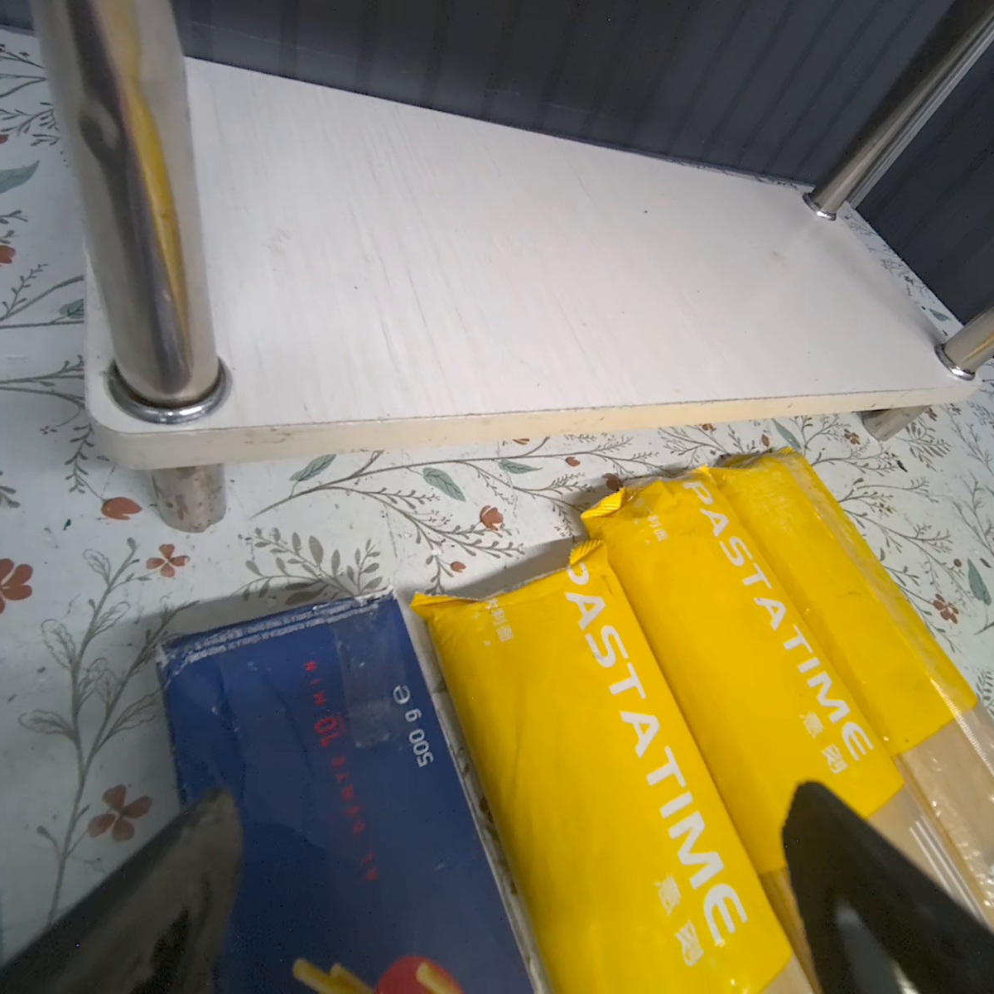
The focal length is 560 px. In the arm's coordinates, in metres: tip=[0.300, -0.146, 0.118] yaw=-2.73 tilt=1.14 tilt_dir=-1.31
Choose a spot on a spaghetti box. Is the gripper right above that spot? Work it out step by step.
Spaghetti box: at (305, 722)
Spot straight below the gripper: (422, 869)
Offset right in the picture ~ -0.037 m
Offset up in the picture ~ 0.031 m
Picture right, in the arm's axes = (cos(yaw), sin(yaw)) = (cos(-2.73), sin(-2.73)) = (-0.916, -0.400)
Picture up, in the arm's axes = (-sin(yaw), cos(yaw)) = (0.400, -0.916)
Move = offset right * picture right + offset up * picture up = -0.037 * (-0.916, -0.400) + 0.031 * (0.400, -0.916) = (0.046, -0.014) m
Goal = tip + move = (0.300, -0.146) + (0.046, -0.014) = (0.346, -0.160) m
Length of the move = sqrt(0.046**2 + (-0.014)**2) = 0.048 m
Lined up (within 0.02 m)? 0.048 >= 0.02, so no
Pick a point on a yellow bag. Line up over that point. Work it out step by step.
Yellow bag: at (630, 864)
Spot straight below the gripper: (422, 869)
Offset right in the picture ~ 0.068 m
Offset up in the picture ~ 0.004 m
Picture right, in the arm's axes = (cos(yaw), sin(yaw)) = (cos(-2.73), sin(-2.73)) = (-0.916, -0.400)
Picture up, in the arm's axes = (-sin(yaw), cos(yaw)) = (0.400, -0.916)
Move = offset right * picture right + offset up * picture up = 0.068 * (-0.916, -0.400) + 0.004 * (0.400, -0.916) = (-0.061, -0.031) m
Goal = tip + move = (0.300, -0.146) + (-0.061, -0.031) = (0.239, -0.177) m
Length of the move = sqrt((-0.061)**2 + (-0.031)**2) = 0.068 m
Lined up before moving (within 0.02 m)? 0.068 >= 0.02, so no
